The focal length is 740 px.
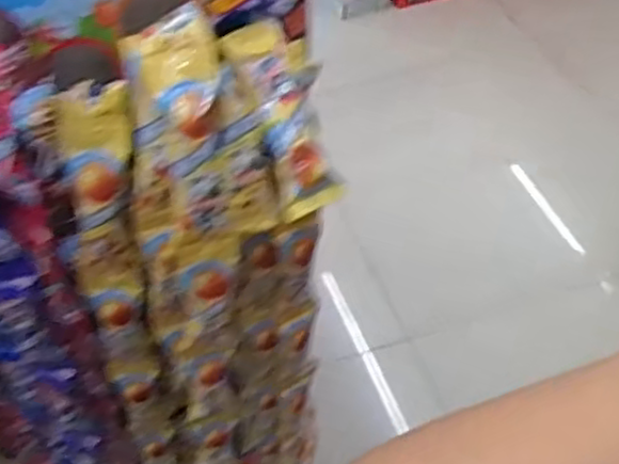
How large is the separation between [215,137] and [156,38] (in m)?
0.065

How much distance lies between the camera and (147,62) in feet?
1.342

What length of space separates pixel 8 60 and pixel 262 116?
5.83 inches

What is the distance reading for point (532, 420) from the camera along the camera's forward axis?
0.254m

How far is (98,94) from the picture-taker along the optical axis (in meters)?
0.427

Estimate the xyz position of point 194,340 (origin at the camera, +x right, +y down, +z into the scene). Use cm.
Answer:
(-8.5, 7.8, 53.9)

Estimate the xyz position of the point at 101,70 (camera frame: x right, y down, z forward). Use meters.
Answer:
(-0.125, -0.096, 0.426)

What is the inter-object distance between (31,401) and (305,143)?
1.184ft

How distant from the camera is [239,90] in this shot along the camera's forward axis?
42.9 centimetres

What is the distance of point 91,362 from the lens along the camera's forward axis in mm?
591

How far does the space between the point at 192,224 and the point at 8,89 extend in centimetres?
13.4

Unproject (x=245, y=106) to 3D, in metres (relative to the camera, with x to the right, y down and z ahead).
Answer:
(-0.039, -0.075, 0.434)

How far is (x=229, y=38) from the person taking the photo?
16.99 inches

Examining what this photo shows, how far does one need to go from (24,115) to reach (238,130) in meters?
0.124

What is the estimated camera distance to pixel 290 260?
53.7 centimetres

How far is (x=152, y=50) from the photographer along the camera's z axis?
1.342 feet

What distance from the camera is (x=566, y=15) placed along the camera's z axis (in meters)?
2.514
